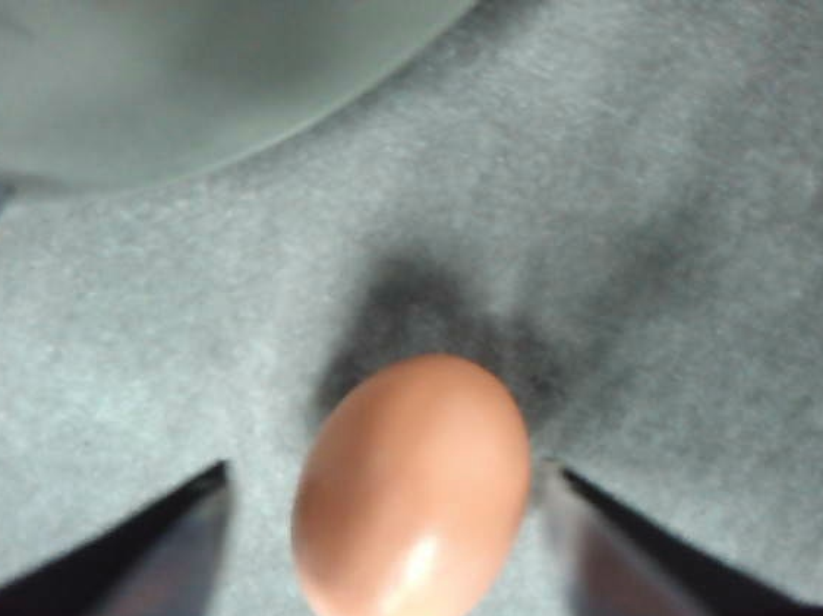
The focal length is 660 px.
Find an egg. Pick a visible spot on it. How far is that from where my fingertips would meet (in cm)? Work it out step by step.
Where the fingertips would meet: pixel (388, 476), depth ≈ 13.4 cm
Egg: pixel (415, 479), depth ≈ 11.7 cm
Ahead = object depth - fingertip depth = 11.7 - 13.4 = -1.7 cm
Right of the fingertips ≈ 0.5 cm
Down from the fingertips ≈ -0.3 cm
Distance = √(ahead² + right² + down²) = √((-1.7)² + 0.5² + (-0.3)²) = 1.8 cm
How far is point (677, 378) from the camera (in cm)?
13.8
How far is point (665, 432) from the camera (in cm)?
14.0
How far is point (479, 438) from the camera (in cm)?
11.8
